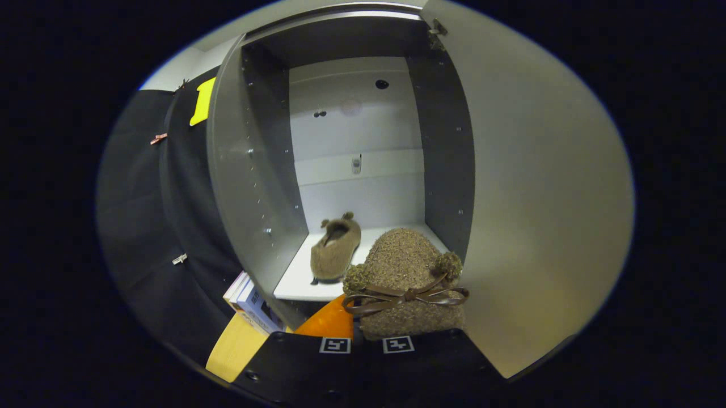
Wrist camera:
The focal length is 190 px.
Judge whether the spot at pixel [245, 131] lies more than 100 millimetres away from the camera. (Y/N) Y.
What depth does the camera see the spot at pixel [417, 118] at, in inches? It's 16.3 inches away.
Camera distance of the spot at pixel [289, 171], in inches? 16.8 inches or so.
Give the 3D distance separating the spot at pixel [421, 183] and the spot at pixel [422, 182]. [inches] 0.2 inches or so.
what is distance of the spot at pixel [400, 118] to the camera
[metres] The camera is 0.416 metres from the spot at pixel [400, 118].
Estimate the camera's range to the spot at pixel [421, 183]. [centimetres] Around 48.5 centimetres.
